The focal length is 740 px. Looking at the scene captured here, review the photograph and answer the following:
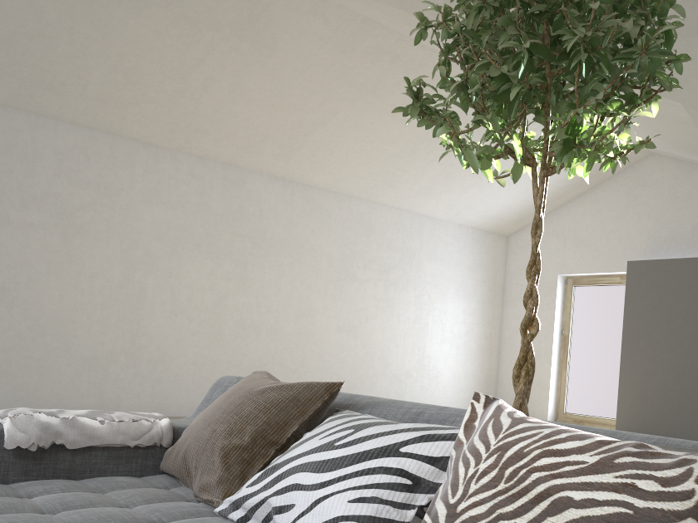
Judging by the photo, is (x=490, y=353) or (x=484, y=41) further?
(x=490, y=353)

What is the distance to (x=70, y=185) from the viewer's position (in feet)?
24.0

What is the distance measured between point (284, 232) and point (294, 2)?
9.88 feet

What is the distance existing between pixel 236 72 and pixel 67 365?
3.17 meters

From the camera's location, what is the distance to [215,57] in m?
6.82

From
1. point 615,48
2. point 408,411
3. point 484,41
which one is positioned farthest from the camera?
point 615,48

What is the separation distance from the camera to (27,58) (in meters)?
6.54

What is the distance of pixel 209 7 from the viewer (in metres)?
6.28

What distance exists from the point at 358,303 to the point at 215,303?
200 cm

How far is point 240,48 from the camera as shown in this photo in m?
6.76

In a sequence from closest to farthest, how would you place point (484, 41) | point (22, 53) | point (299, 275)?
point (484, 41) → point (22, 53) → point (299, 275)

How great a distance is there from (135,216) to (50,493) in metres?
6.17

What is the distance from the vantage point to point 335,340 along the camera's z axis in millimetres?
9126

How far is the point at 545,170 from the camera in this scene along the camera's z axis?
80.0 inches

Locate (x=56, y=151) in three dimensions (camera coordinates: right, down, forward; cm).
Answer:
(-271, -100, 728)

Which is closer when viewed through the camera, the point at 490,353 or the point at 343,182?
the point at 343,182

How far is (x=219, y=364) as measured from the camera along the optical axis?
8.14 meters

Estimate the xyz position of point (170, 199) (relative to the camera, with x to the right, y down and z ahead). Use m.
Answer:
(-1.83, -0.63, 7.93)

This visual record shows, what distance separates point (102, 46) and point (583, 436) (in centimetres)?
635

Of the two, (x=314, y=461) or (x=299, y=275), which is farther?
(x=299, y=275)

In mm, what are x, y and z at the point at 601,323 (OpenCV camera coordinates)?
(3473, 834, 9907)

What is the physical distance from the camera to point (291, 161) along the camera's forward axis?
850 cm

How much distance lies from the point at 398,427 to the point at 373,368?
26.5ft
